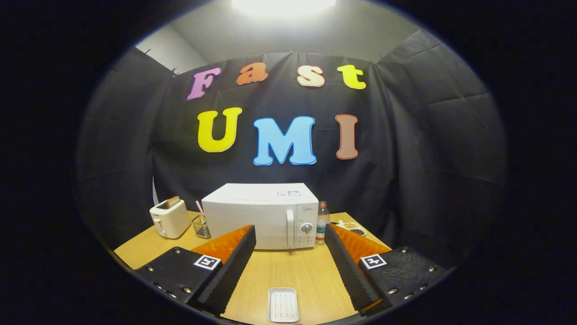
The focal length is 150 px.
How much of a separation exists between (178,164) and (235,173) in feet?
1.307

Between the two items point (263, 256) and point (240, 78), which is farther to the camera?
point (240, 78)

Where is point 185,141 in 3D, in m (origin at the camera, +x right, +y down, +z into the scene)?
(-0.620, -0.175, 0.682)

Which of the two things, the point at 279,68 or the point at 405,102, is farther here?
the point at 279,68

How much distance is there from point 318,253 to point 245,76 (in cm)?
102.5

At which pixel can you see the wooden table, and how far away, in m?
(288, 271), 0.318 m

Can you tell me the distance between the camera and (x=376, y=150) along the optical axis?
27.61 inches

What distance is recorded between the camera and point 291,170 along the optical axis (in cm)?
72.5

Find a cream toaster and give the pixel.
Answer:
(169, 218)

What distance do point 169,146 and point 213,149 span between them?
35.5 centimetres

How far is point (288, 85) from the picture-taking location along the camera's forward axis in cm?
67.8

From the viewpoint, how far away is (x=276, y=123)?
695 millimetres

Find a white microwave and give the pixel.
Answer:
(266,215)

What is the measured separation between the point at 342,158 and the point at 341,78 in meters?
0.549

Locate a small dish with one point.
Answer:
[353, 228]

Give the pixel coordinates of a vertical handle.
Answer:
[290,234]

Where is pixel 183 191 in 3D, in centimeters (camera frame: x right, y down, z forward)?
(-65.4, 15.7, 70.8)

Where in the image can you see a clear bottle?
[322,222]

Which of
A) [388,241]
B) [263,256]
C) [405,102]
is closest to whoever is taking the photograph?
[263,256]

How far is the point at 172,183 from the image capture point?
699mm

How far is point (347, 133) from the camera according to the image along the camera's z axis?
70.7 cm

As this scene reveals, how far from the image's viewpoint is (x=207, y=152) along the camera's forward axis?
0.696m

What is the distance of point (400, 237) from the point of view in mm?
590
